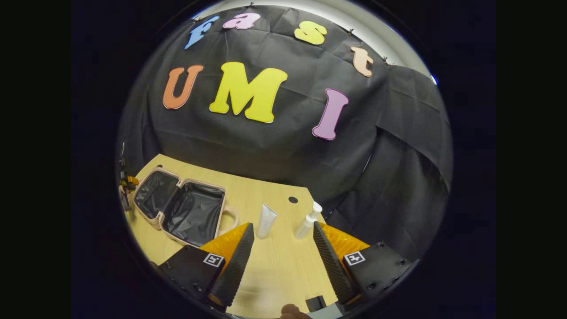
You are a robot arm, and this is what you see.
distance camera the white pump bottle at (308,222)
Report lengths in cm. Around 49.8 cm
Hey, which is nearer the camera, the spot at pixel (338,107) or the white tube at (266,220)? The white tube at (266,220)
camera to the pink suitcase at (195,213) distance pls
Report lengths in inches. Around 17.5 in
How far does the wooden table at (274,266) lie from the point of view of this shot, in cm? Around 39.7 cm
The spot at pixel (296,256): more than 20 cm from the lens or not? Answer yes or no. Yes
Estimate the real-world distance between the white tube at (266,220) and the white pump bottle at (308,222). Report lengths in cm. Around 16.5 cm
